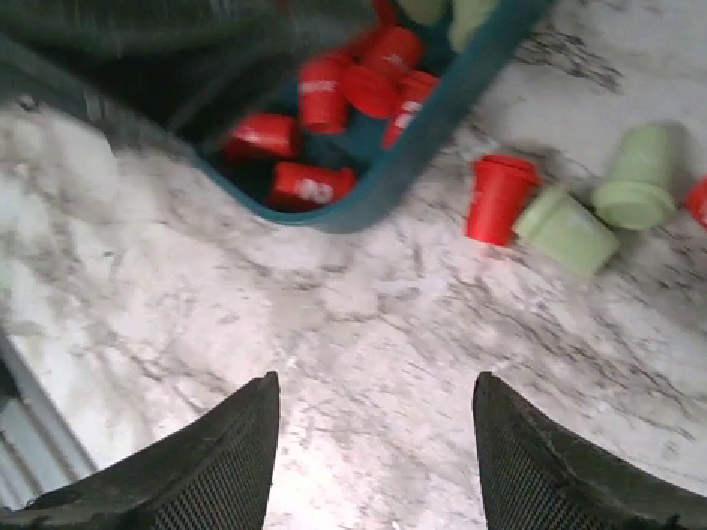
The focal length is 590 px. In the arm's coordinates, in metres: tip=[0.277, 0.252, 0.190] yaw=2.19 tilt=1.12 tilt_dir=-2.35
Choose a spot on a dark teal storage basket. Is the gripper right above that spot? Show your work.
Dark teal storage basket: at (386, 171)
Where the gripper would land: (487, 422)
Error right in the picture: about -0.031 m
Error up in the picture: about 0.114 m
Picture right, in the arm's axes = (cos(yaw), sin(yaw)) = (cos(2.19), sin(2.19)) = (-0.580, 0.814)
Picture up, in the arm's axes = (-sin(yaw), cos(yaw)) = (-0.814, -0.580)
Move = error right * picture right + error up * picture up = -0.031 * (-0.580, 0.814) + 0.114 * (-0.814, -0.580) = (-0.075, -0.091) m
Target = tip + move = (0.277, 0.252) + (-0.075, -0.091) = (0.202, 0.161) m
Distance to move = sqrt((-0.075)^2 + (-0.091)^2) = 0.118 m
Lined up (within 0.02 m)? 0.118 >= 0.02, so no
